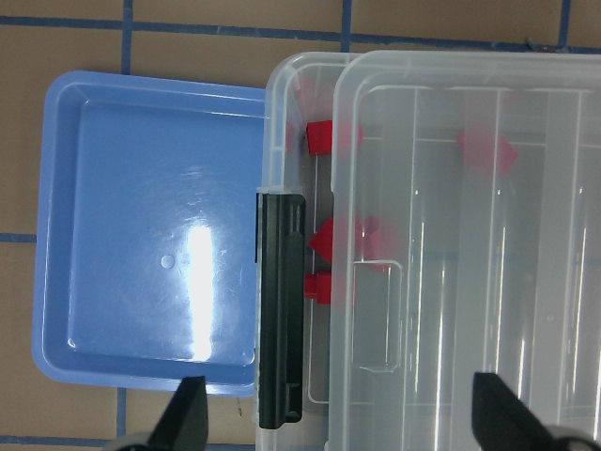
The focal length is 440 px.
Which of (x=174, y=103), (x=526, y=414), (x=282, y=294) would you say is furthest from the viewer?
(x=174, y=103)

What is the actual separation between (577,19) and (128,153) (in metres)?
0.524

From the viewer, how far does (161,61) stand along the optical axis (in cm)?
47.8

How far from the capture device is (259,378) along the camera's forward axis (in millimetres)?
316

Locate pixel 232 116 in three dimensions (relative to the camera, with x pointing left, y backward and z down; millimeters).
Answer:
(78, -481, -123)

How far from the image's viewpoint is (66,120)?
1.524ft

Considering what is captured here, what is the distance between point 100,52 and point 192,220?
0.208 m

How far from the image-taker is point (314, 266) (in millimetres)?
481

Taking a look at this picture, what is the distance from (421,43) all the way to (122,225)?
0.389 metres

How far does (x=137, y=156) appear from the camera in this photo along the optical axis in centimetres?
48.2

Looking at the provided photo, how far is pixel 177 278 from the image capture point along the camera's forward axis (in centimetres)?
49.2

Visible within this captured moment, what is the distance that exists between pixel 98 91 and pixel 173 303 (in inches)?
9.54

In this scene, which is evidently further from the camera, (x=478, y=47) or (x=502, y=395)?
(x=478, y=47)

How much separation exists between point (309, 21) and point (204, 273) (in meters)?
0.304

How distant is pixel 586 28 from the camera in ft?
1.592

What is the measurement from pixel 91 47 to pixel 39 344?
0.327 m

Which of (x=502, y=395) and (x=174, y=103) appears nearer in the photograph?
(x=502, y=395)

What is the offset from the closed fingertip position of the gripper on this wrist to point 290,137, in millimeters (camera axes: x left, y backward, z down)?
(22, -171, -126)

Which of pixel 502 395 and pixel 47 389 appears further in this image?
pixel 47 389

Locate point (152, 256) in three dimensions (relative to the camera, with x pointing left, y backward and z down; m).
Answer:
(0.169, -0.490, 0.033)

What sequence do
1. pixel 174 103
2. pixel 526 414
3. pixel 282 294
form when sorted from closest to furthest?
1. pixel 526 414
2. pixel 282 294
3. pixel 174 103

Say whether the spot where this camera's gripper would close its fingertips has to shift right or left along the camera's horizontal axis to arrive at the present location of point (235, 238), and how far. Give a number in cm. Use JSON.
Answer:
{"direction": "left", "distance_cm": 8.9}

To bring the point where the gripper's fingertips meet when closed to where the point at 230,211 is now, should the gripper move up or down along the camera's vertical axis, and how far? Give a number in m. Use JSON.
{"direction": "up", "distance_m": 0.075}

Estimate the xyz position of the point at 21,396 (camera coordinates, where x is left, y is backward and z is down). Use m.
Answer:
(0.325, -0.500, 0.195)

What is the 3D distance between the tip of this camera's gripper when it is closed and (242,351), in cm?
35.9

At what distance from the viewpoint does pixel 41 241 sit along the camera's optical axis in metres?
0.463

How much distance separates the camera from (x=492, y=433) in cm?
12.9
